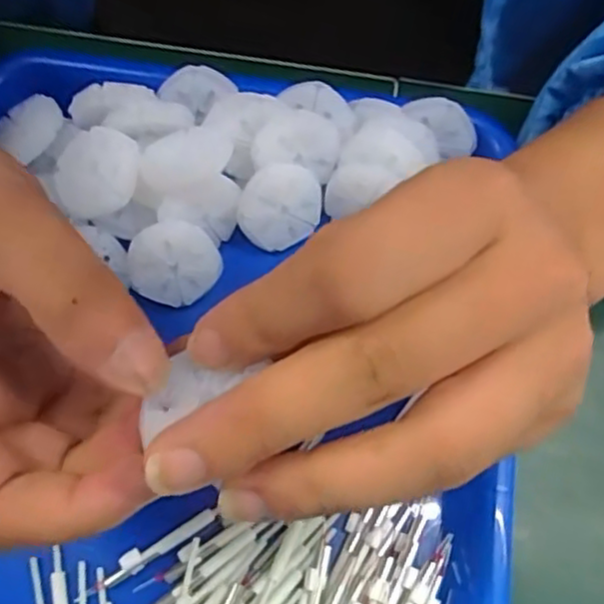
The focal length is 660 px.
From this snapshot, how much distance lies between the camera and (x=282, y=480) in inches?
6.15

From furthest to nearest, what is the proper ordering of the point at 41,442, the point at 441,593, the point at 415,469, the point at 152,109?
the point at 152,109, the point at 441,593, the point at 41,442, the point at 415,469

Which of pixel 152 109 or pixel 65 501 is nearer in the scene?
pixel 65 501

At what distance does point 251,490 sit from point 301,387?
0.099 ft

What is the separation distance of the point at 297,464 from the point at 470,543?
119 mm

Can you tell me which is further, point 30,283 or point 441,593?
point 441,593

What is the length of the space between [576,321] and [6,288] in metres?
0.141

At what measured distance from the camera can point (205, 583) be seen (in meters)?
0.246

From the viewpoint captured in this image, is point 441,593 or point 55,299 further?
point 441,593

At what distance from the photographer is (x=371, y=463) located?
153 mm

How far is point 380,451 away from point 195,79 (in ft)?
0.664

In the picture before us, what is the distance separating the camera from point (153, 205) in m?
0.274

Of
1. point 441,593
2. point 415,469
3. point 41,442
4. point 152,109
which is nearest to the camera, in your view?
point 415,469

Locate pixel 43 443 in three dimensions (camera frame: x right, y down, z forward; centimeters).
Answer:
(-7.3, 4.0, 18.2)

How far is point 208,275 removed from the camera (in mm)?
279

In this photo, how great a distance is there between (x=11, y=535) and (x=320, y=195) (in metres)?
0.188

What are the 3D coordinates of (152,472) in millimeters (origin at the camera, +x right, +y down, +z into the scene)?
(-33, 38, 143)

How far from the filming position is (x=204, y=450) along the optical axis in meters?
0.145

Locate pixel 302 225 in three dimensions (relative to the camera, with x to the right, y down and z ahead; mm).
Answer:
(-1, -33, 292)

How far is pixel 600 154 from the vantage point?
0.242m

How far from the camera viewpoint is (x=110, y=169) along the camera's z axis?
10.64 inches

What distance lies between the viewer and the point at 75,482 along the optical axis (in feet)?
0.539

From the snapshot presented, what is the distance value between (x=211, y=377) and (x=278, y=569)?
0.364 feet
